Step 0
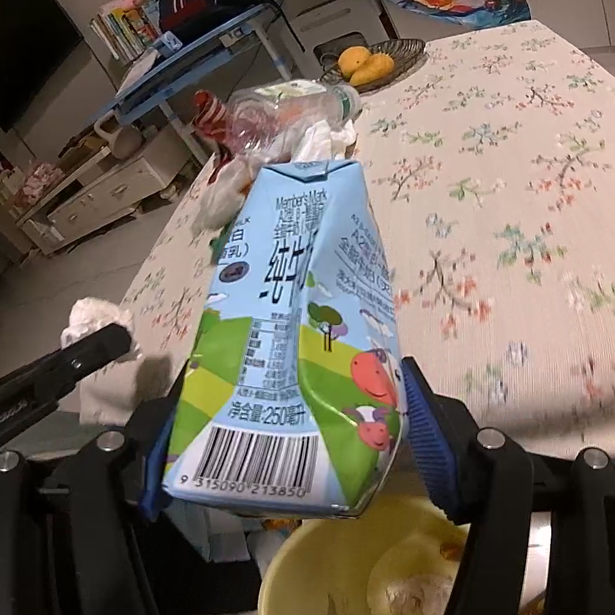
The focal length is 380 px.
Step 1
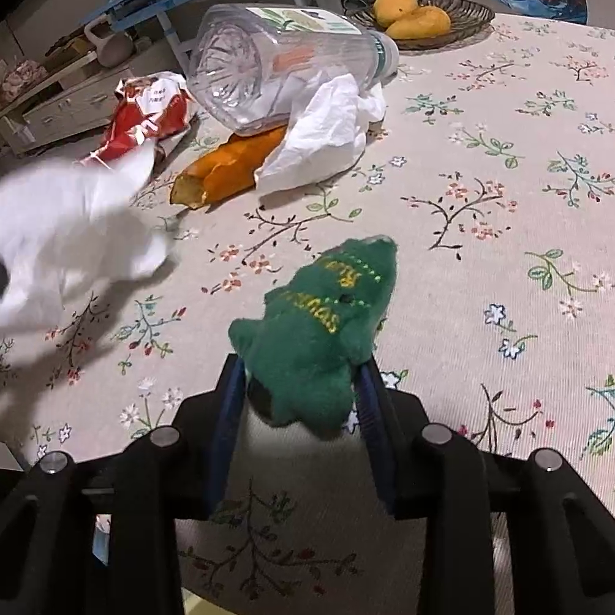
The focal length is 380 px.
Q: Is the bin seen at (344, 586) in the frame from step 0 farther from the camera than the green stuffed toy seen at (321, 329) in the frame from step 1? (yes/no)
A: yes
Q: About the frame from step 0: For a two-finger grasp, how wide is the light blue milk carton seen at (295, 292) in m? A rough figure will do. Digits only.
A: 0.06
